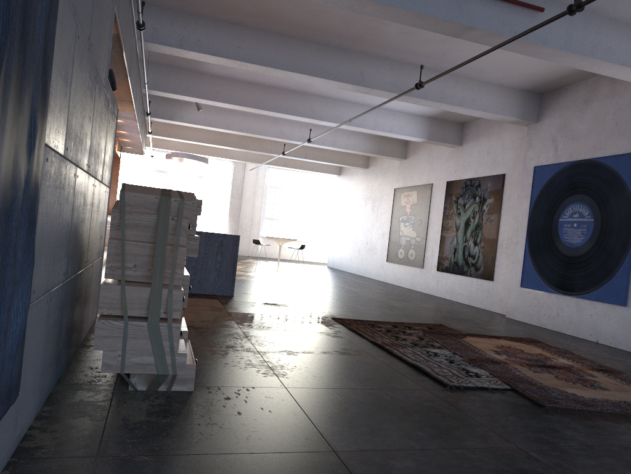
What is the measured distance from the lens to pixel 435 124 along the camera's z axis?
1213 centimetres

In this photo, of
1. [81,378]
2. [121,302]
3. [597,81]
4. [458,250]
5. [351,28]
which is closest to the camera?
[121,302]

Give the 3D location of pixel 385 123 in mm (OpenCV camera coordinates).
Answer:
(1003, -2691, 11748)

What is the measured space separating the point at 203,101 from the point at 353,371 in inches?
309

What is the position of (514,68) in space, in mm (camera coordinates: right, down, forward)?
(2701, -2770, 8377)

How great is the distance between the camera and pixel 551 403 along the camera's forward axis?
13.1 ft

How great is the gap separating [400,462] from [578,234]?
6710 mm

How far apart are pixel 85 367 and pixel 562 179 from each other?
25.0 feet

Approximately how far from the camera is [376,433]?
3.07m

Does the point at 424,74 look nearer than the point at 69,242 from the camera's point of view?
No

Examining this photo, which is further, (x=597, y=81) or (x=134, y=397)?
(x=597, y=81)

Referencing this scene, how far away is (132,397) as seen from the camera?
10.6 feet

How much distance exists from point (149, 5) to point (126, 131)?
374cm

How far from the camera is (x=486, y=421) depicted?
3524 mm

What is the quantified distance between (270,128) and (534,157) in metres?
6.91

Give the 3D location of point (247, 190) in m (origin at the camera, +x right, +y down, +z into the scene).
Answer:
(-3.70, -2.37, 22.10)

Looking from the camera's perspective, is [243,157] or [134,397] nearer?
[134,397]

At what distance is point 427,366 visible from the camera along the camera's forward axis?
479 centimetres

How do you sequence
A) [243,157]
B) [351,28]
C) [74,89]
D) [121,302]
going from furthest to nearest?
[243,157] → [351,28] → [121,302] → [74,89]

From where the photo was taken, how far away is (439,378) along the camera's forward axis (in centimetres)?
444

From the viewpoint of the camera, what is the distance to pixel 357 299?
1020 cm

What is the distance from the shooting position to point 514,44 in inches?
243

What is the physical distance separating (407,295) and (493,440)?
353 inches
